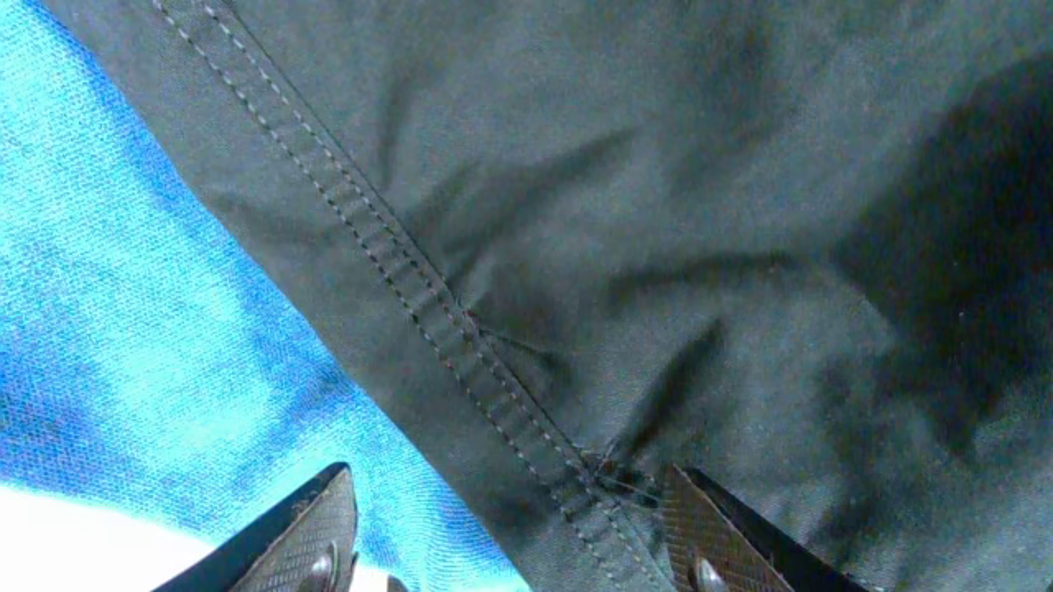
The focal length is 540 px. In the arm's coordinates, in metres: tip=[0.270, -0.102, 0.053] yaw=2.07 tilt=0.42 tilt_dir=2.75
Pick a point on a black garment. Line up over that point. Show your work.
Black garment: at (691, 214)
Going straight down, the gripper lands at: (471, 414)
Gap right in the image ≈ 0.060 m
Gap up in the image ≈ 0.047 m
Image right, in the arm's axes = (cos(yaw), sin(yaw)) = (cos(2.07), sin(2.07)) = (-0.479, 0.878)
Image up, in the arm's axes = (-sin(yaw), cos(yaw)) = (-0.878, -0.479)
Move = gap right × image right + gap up × image up = 0.060 × (-0.479, 0.878) + 0.047 × (-0.878, -0.479) = (-0.070, 0.030) m
Goal = tip + move = (0.270, -0.102) + (-0.070, 0.030) = (0.200, -0.072) m
Distance to move = √((-0.070)² + 0.030²) = 0.076 m
Lined up before the move (within 0.02 m)? 0.076 ≥ 0.02, so no
